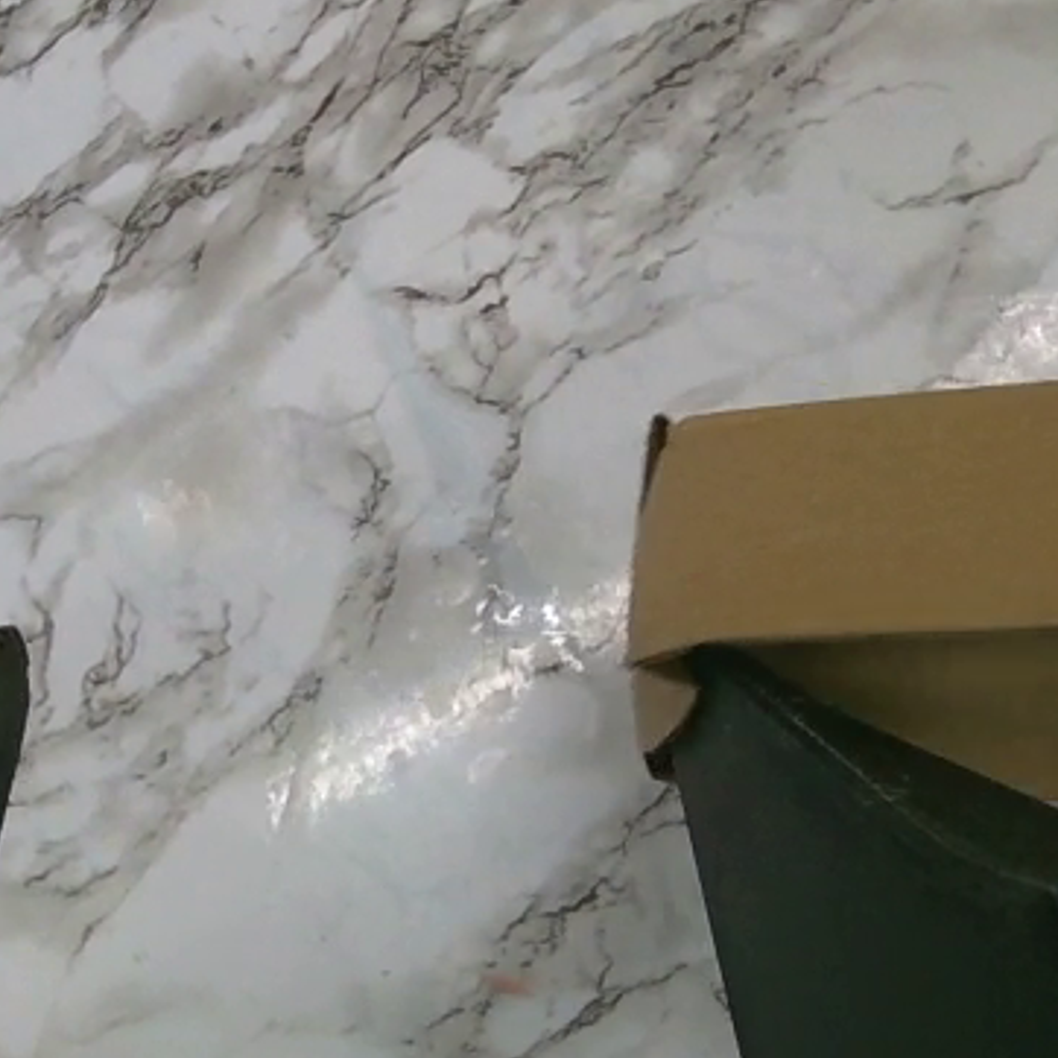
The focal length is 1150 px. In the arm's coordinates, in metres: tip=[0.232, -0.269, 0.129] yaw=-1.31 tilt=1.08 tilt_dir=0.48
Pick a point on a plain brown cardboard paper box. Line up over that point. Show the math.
Plain brown cardboard paper box: pixel (1056, 583)
Where the gripper would land: (558, 678)
Offset right in the picture ≈ 0.081 m
Offset up in the picture ≈ 0.006 m
Picture right, in the arm's axes = (cos(yaw), sin(yaw)) = (cos(-1.31), sin(-1.31)) = (0.258, -0.966)
Picture up, in the arm's axes = (-sin(yaw), cos(yaw)) = (0.966, 0.258)
Move = offset right × picture right + offset up × picture up = 0.081 × (0.258, -0.966) + 0.006 × (0.966, 0.258) = (0.027, -0.077) m
New position = tip + move = (0.232, -0.269) + (0.027, -0.077) = (0.259, -0.346) m
Length of the move = √(0.027² + (-0.077)²) = 0.082 m
Already lined up (within 0.02 m)? 0.082 ≥ 0.02, so no
